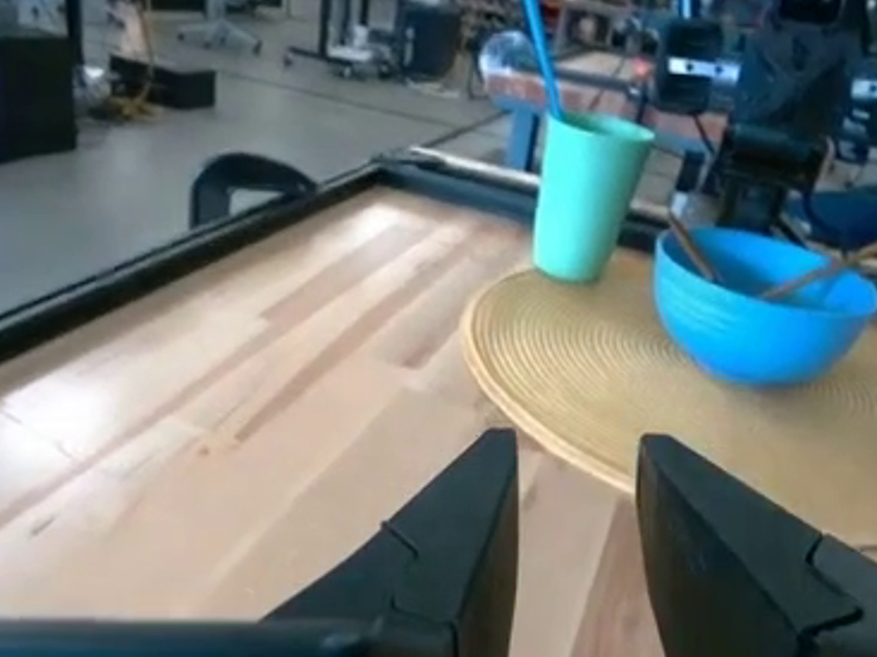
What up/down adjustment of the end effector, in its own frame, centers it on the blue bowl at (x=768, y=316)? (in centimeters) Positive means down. 9.1
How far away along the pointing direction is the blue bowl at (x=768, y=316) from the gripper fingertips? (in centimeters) 34.8
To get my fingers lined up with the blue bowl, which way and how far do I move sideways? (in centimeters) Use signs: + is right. 13.7
